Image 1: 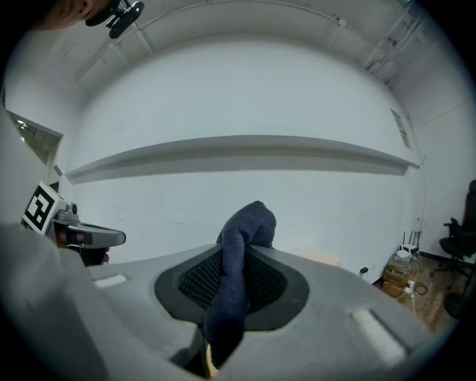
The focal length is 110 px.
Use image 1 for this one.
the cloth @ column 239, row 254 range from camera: 9.4 centimetres
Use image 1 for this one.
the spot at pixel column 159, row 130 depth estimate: 58.5 centimetres
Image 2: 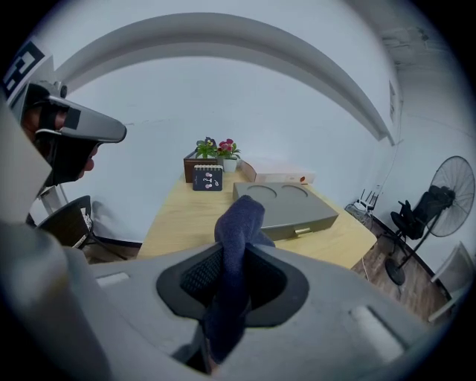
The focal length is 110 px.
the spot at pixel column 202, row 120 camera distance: 49.0 centimetres
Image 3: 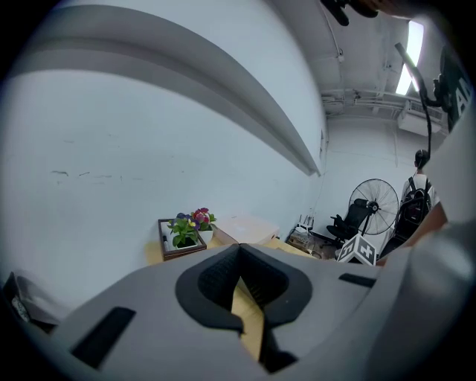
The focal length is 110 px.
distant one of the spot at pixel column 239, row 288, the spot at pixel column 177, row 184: The spot at pixel column 177, row 184
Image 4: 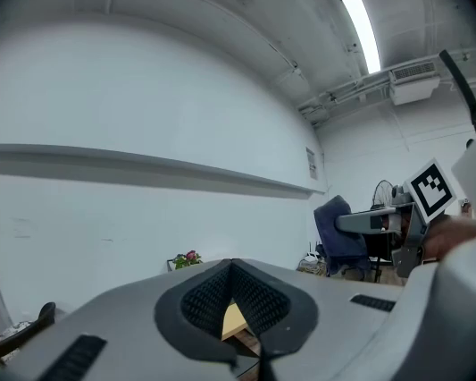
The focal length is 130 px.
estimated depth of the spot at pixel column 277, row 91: 192.6 centimetres
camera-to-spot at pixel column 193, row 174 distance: 98.7 centimetres
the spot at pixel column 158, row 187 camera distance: 81.2 centimetres
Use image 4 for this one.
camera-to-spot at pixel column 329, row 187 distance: 259.6 centimetres
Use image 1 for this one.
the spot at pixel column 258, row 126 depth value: 56.8 centimetres
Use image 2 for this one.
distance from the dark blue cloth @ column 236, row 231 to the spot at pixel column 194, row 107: 59.5 centimetres
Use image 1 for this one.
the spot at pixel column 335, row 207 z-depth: 68.1 centimetres
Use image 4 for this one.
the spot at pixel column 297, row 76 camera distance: 163.8 centimetres
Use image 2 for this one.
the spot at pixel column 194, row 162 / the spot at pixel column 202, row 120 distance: 26.7 centimetres
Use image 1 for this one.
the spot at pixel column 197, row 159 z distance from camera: 72.9 centimetres
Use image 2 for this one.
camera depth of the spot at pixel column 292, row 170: 47.3 centimetres
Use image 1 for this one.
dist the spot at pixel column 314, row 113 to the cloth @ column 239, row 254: 87.7 centimetres
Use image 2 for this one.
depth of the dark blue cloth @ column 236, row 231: 9.6 centimetres
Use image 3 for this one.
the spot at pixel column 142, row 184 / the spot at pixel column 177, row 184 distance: 13.2 centimetres
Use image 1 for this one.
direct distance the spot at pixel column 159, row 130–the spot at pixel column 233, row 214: 70.8 centimetres
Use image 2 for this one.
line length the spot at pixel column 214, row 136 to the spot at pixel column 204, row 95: 20.7 centimetres
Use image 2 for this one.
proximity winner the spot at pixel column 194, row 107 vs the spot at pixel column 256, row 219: The spot at pixel column 256, row 219
